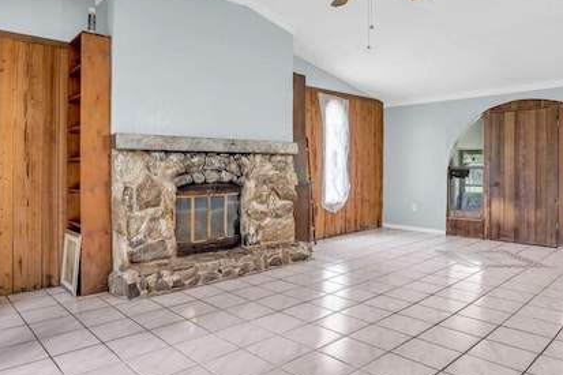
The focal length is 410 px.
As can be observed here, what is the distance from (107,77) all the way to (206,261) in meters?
1.98

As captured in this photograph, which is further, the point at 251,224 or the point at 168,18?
the point at 251,224

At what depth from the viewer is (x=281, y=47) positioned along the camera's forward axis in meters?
4.94

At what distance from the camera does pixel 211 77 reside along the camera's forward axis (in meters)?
4.24

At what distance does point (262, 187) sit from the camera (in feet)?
15.4

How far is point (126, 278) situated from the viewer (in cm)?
349

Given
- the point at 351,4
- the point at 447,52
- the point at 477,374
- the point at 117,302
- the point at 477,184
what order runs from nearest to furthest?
the point at 477,374
the point at 117,302
the point at 351,4
the point at 447,52
the point at 477,184

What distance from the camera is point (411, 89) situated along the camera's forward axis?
23.0 feet

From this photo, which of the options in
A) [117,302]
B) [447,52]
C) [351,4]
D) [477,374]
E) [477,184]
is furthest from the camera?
[477,184]

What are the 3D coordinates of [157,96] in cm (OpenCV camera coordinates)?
(-121, -89, 385)

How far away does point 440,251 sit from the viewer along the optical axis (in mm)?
5875

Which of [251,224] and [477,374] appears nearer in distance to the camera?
[477,374]

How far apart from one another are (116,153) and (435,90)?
5.37 metres

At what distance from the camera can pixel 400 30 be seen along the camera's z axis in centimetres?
495

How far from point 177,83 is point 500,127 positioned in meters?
5.17

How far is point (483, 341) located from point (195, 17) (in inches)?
147

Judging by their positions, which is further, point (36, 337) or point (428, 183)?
point (428, 183)

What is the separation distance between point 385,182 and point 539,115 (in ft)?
8.65

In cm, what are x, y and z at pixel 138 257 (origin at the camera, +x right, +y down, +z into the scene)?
(-133, 64, 370)

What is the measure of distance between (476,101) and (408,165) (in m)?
1.52

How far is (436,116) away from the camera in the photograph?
7.25 m

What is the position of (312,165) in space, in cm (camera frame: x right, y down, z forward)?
(47, -35, 639)

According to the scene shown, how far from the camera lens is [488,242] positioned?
669 centimetres
